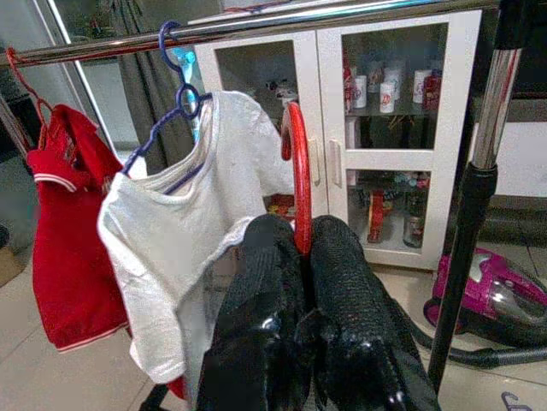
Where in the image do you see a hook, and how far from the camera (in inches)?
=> (297, 172), 3.4 inches
